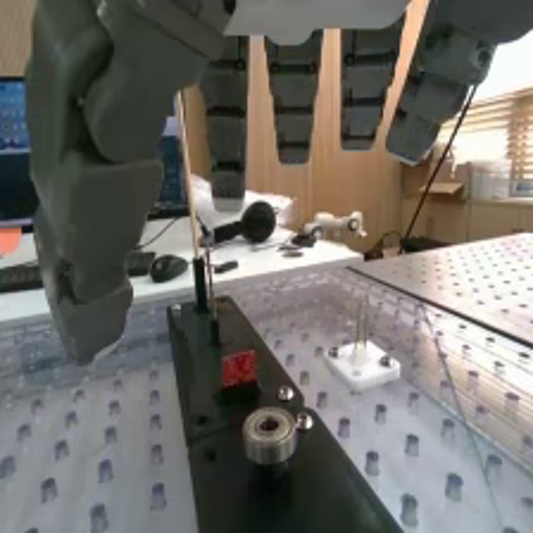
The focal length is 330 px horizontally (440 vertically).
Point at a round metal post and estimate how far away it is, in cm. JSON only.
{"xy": [270, 436], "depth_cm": 13.8}
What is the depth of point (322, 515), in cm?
12.5
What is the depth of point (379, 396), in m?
0.201
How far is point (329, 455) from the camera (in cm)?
15.1
